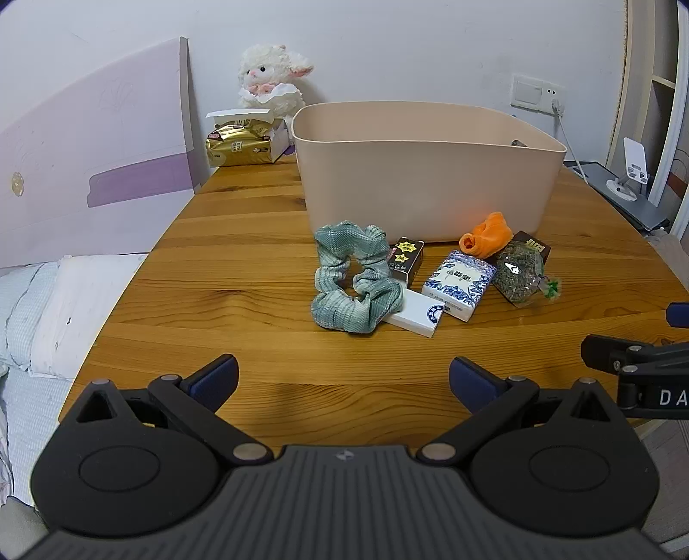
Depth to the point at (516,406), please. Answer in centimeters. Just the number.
7.8
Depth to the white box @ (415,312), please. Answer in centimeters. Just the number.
25.3
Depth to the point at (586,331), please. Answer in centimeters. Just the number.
24.1
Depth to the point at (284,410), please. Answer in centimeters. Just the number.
20.2
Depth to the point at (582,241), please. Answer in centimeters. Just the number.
34.6
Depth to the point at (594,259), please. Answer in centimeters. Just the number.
31.9
